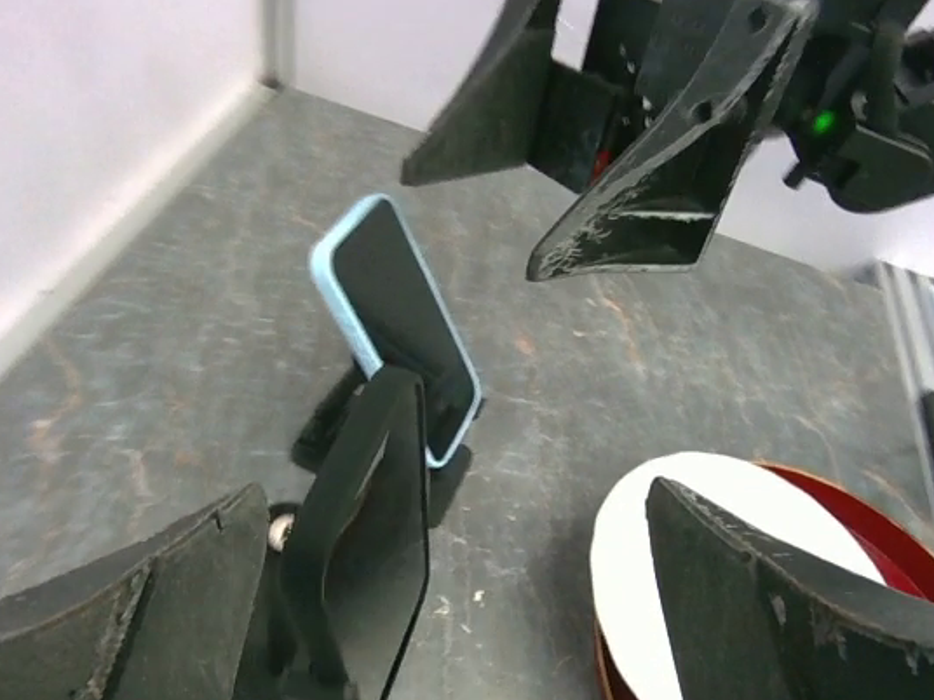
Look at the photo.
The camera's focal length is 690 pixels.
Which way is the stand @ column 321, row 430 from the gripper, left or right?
Left

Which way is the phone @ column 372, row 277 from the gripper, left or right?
Left

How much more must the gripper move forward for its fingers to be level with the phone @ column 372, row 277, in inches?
7.8 inches

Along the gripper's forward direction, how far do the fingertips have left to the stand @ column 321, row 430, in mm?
203 millimeters

